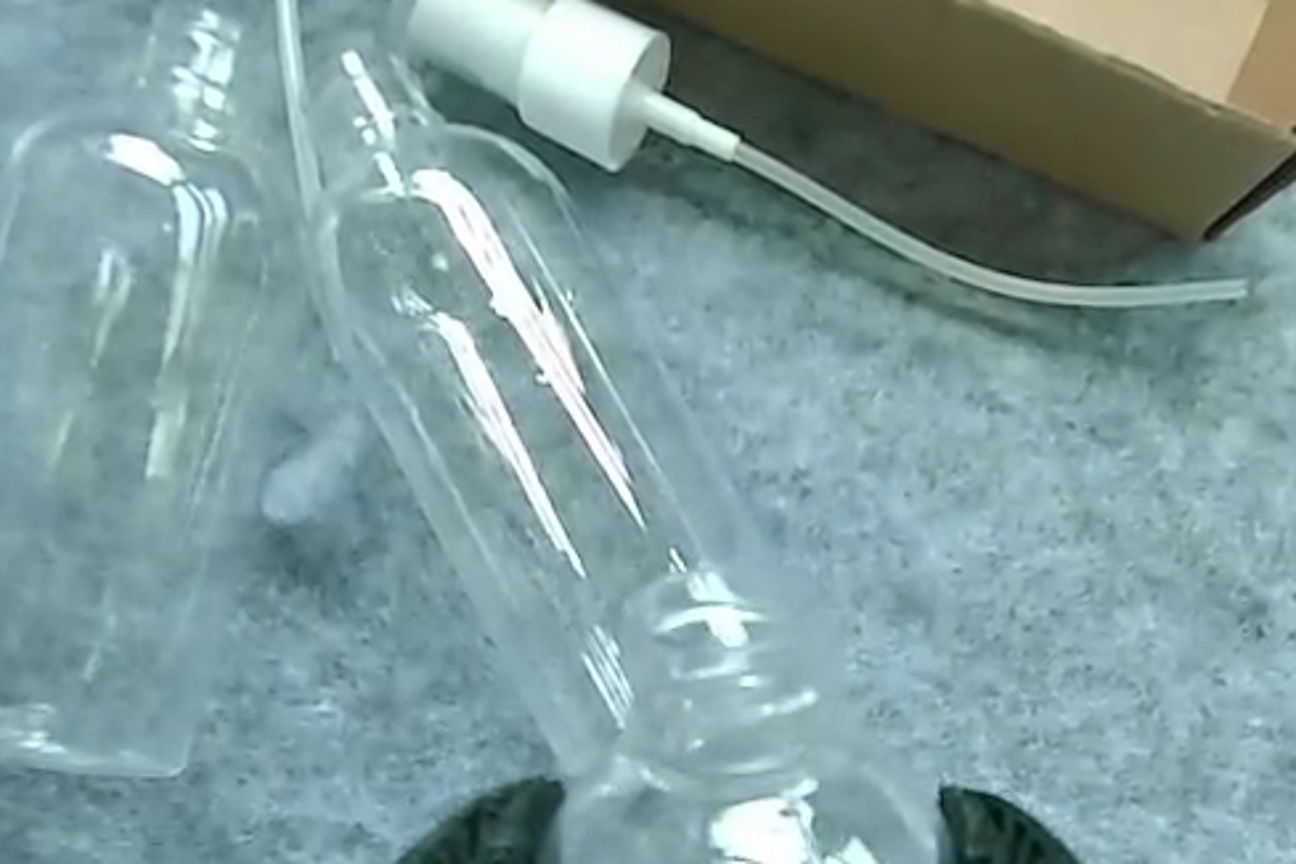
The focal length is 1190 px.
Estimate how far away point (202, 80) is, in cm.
18.1
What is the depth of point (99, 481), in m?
0.191
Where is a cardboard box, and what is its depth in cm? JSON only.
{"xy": [1175, 88], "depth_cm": 17.6}
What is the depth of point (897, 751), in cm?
19.9
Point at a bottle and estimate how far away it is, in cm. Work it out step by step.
Pixel: (128, 316)
Opposite edges: (32, 765), (154, 28)
Size in pixels = √((154 − 32)² + (765 − 28)²) = 747 px
Actual size ≈ 12.3 cm
Depth = focal length × actual size ÷ size in pixels = 1190 × 12.3 ÷ 747 = 19.6 cm
